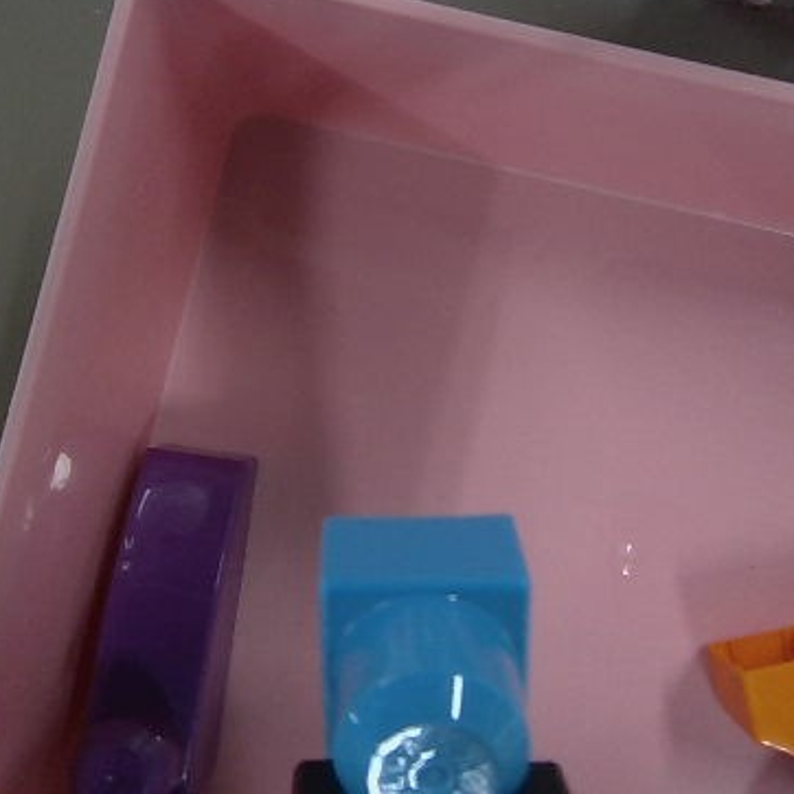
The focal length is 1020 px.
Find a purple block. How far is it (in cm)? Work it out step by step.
Position in the image: (174, 584)
Endpoints: (104, 616), (230, 635)
Apparent size = √((230 - 104)² + (635 - 616)²) = 127 px
Actual size ≈ 3.7 cm
Distance = focal length × actual size / apparent size = 1020 × 3.7 / 127 = 29.7 cm
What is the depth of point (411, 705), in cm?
13.4
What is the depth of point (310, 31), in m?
0.256
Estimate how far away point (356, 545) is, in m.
0.166
